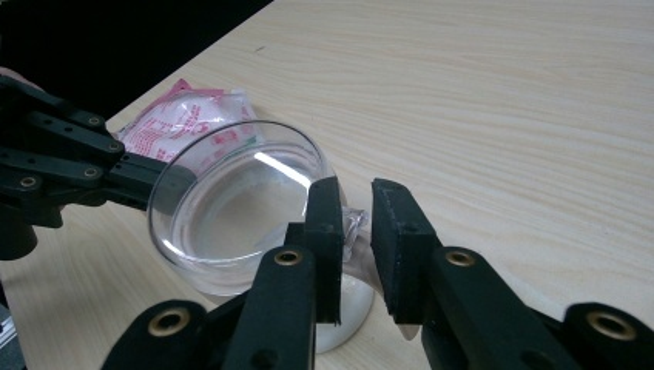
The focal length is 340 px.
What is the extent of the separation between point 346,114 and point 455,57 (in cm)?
12.4

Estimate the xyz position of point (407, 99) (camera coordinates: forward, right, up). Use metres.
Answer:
(0.310, 0.075, 0.079)

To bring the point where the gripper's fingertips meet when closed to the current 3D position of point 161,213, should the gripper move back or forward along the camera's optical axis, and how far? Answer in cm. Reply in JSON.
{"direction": "forward", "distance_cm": 2.2}

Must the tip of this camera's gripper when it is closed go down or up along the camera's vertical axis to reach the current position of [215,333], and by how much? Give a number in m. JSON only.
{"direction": "down", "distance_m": 0.021}

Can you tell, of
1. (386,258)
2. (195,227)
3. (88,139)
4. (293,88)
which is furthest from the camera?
(293,88)

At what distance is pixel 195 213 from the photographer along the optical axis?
0.148 meters

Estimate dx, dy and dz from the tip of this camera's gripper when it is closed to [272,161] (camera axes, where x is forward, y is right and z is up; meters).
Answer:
(0.041, -0.034, 0.017)

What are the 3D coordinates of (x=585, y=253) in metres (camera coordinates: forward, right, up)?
(0.185, 0.144, -0.038)

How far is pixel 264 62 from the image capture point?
438 millimetres

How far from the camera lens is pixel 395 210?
8.5 cm

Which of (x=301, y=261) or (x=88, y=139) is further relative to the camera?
(x=88, y=139)

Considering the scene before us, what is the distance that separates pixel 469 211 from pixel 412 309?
16.1cm

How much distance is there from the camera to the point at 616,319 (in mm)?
57

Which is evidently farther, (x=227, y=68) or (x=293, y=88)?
(x=227, y=68)

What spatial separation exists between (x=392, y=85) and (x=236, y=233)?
0.796 feet

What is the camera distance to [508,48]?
31.7 centimetres

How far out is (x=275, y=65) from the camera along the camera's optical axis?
423 millimetres

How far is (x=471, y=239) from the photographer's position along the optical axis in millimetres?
208

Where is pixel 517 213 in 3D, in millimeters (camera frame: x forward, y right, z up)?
(211, 121, -18)

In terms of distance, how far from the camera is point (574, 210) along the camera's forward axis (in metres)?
0.202

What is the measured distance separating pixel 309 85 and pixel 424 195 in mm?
198

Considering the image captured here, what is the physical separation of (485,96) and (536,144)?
0.066 metres

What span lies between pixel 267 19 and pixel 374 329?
19.65 inches

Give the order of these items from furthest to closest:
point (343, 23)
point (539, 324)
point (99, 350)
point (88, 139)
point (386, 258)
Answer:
1. point (343, 23)
2. point (99, 350)
3. point (88, 139)
4. point (386, 258)
5. point (539, 324)

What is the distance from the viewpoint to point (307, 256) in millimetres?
70

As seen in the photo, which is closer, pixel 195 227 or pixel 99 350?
pixel 195 227

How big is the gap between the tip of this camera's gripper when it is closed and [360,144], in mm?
183
